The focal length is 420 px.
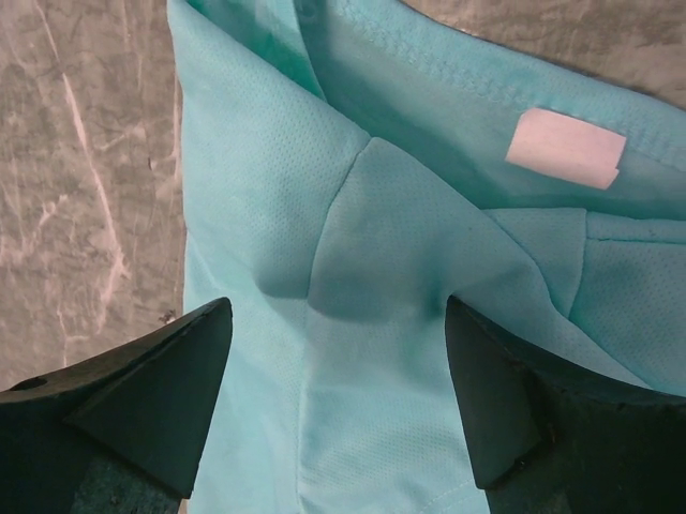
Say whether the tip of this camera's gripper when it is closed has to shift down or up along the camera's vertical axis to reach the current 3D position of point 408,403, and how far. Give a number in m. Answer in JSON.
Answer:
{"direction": "down", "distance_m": 0.039}

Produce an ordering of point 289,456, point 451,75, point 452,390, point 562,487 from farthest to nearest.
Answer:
point 289,456 > point 452,390 > point 451,75 > point 562,487

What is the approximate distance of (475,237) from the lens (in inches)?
4.85

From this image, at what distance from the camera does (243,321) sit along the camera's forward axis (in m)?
0.178

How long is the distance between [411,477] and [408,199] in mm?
120

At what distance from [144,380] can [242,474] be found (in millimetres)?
184

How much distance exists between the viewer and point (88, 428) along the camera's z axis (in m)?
0.069

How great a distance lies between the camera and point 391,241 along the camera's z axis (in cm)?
12.9

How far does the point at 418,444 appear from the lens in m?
0.168

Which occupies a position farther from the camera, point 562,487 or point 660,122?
point 660,122

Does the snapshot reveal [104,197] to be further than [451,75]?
Yes

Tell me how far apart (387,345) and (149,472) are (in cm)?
8.6

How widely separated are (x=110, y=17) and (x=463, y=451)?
0.216 meters

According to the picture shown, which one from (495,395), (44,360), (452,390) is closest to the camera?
(495,395)

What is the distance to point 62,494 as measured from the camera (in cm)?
6.7

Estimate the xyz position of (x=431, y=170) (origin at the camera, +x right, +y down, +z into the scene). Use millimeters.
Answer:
(25, -26, 132)

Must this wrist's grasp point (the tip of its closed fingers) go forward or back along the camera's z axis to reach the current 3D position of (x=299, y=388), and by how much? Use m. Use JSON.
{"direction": "forward", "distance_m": 0.027}

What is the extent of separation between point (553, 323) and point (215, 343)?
102 millimetres

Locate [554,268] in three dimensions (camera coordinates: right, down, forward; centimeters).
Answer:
(6.0, 0.4, 12.3)

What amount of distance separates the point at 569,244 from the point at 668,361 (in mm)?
46

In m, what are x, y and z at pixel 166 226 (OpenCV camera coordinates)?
(-0.087, -0.013, 0.198)

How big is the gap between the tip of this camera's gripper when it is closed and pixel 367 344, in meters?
0.019

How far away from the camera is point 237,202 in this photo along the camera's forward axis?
13.8cm

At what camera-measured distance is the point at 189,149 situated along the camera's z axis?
0.478 ft

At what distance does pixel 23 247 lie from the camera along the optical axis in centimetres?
26.6

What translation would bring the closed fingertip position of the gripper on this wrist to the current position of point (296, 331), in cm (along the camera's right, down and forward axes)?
(-1.6, 1.1, 1.5)
